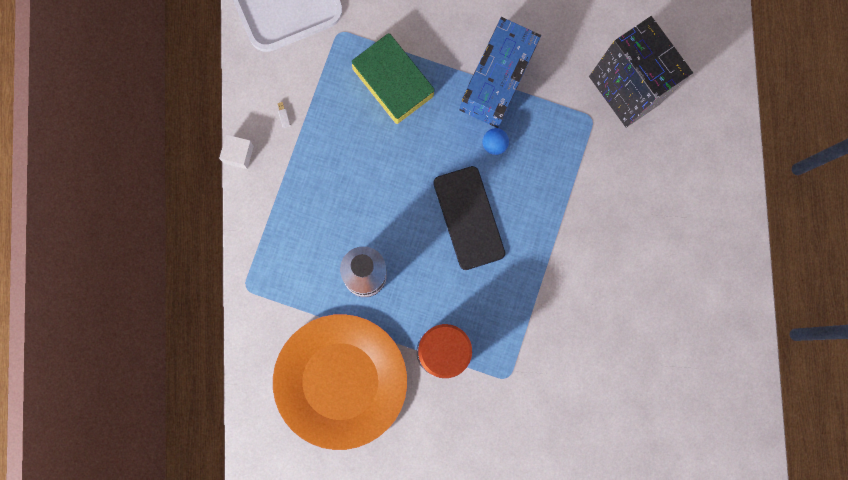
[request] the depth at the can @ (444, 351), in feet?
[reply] 4.3 ft
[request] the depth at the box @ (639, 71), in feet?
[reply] 4.3 ft
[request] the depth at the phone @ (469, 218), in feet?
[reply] 4.7 ft
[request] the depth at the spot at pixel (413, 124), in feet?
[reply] 4.8 ft
